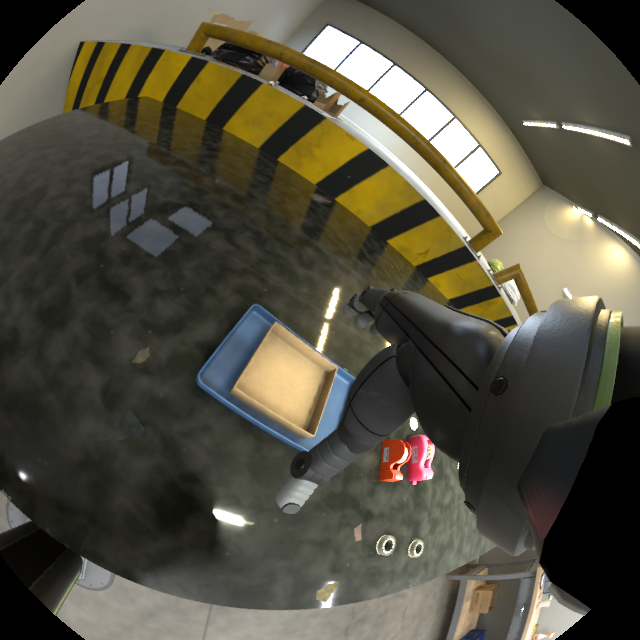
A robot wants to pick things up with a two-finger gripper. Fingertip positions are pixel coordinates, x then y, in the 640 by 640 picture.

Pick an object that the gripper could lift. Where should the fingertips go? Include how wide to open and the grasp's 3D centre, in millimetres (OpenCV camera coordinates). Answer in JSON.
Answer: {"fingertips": [[411, 561], [417, 537]], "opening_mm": 58, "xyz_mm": [200, 483, 308]}

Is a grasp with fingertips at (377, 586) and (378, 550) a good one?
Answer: No

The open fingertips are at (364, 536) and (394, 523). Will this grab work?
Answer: No

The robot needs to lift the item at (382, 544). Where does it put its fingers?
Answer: [[379, 560], [388, 530]]

